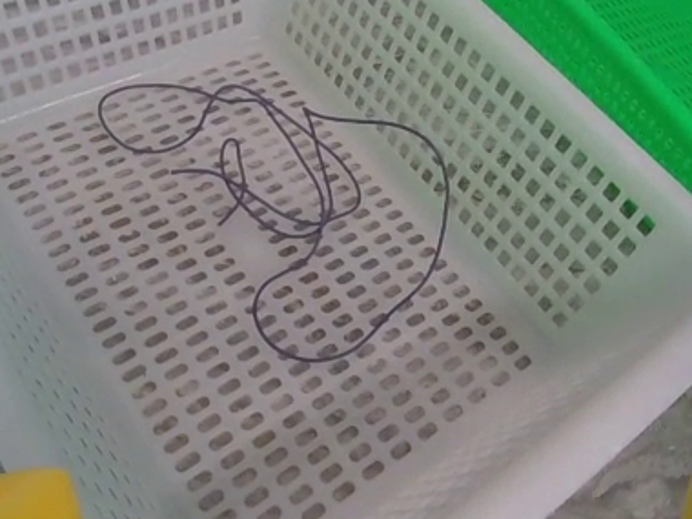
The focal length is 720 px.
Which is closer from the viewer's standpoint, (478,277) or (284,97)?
(478,277)

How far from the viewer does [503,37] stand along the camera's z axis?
0.33 metres

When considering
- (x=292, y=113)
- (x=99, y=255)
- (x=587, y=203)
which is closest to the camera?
(x=587, y=203)

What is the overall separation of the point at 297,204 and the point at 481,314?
113 mm

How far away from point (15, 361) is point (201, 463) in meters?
0.10

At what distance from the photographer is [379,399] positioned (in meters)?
0.33

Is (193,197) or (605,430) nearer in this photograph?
(605,430)

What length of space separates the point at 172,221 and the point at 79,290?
0.06 m

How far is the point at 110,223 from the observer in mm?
362

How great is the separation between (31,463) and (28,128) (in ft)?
0.80

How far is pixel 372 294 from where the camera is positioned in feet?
1.18

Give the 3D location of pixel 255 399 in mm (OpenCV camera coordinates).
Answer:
(-40, 62, 321)

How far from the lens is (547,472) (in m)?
0.22

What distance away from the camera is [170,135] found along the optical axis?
1.310ft

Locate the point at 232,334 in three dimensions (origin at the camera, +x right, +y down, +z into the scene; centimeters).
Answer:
(-5.3, 3.5, 33.7)

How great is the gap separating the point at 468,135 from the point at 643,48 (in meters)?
0.23

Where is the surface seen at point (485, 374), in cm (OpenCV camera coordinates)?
(6.8, 5.5, 34.5)

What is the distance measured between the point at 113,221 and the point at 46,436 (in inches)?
6.89

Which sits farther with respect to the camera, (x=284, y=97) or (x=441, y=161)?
(x=284, y=97)

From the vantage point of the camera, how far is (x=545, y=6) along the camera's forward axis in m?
0.40

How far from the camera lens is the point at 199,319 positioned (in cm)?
33.9

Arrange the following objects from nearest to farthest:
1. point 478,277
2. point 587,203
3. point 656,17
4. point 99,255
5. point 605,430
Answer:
point 605,430 → point 587,203 → point 99,255 → point 478,277 → point 656,17

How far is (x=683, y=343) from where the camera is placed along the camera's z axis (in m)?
0.25
